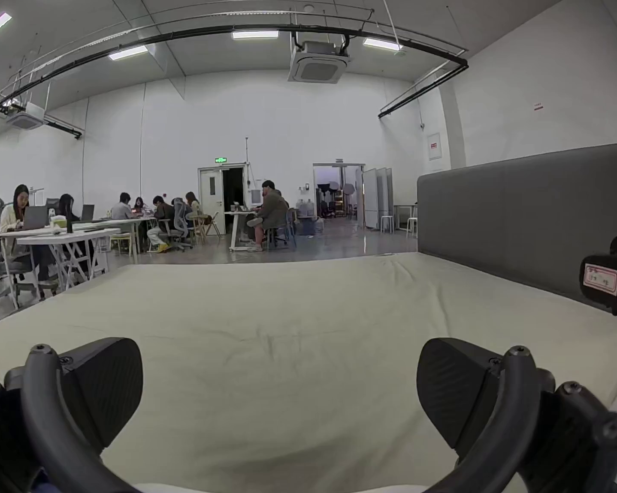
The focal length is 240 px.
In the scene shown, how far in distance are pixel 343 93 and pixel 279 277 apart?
7913mm

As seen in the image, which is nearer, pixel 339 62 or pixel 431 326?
pixel 431 326

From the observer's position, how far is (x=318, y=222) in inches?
262.98

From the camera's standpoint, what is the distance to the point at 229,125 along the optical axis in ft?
21.23

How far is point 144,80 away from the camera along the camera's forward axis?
5345 mm

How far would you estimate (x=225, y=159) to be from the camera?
663.7cm

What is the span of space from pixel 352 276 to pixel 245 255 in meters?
3.39

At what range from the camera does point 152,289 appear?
918 millimetres

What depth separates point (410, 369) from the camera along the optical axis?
0.46 m

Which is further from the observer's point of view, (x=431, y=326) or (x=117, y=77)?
(x=117, y=77)

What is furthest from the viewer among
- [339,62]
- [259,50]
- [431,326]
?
[259,50]

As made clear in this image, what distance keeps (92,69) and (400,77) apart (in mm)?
10235

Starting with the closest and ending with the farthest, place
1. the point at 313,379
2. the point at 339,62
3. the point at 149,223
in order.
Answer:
the point at 313,379, the point at 339,62, the point at 149,223

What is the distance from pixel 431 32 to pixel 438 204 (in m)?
6.39

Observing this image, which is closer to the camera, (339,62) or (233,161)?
(339,62)

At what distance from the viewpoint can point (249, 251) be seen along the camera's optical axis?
15.108 ft

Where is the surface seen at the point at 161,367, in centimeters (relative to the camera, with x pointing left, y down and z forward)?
(31.1, 27.9, 43.6)

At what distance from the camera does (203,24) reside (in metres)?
3.58

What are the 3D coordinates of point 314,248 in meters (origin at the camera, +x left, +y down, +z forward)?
(-0.117, 0.045, 4.882)

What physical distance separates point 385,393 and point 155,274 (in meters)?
1.24

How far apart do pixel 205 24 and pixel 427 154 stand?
7.91 meters

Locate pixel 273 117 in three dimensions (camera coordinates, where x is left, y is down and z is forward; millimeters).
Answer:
(1015, -3957, 6705)

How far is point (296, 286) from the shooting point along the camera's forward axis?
3.388ft
